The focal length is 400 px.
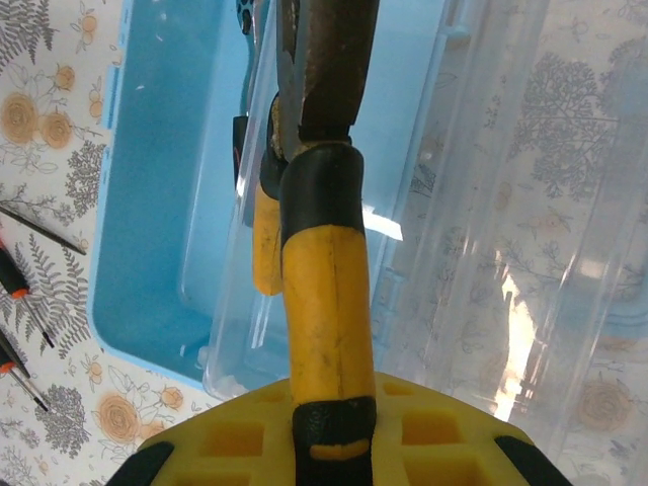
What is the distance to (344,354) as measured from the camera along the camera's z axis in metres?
0.06

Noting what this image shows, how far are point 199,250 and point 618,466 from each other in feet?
0.90

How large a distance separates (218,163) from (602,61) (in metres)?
0.22

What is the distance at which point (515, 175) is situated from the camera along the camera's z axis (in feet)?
0.69

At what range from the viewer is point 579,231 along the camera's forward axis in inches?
8.06

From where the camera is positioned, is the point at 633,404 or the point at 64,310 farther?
the point at 64,310

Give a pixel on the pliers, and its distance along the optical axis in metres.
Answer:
(324, 252), 0.061 metres

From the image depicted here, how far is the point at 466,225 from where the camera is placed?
0.725 ft

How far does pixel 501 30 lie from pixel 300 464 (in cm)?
22.9

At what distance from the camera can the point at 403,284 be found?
9.21 inches

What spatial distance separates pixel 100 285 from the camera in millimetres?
213

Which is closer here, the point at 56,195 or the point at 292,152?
the point at 292,152

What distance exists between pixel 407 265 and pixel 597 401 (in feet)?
0.40

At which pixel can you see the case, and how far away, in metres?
(162,182), 0.239 metres

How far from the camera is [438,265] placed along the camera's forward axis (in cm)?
22.7

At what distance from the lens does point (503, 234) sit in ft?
0.71

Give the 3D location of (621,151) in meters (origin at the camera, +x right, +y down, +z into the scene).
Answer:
(0.148, -0.046, 0.196)

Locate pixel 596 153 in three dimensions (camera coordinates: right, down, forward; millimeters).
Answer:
(138, -46, 199)

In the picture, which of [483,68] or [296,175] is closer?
[296,175]
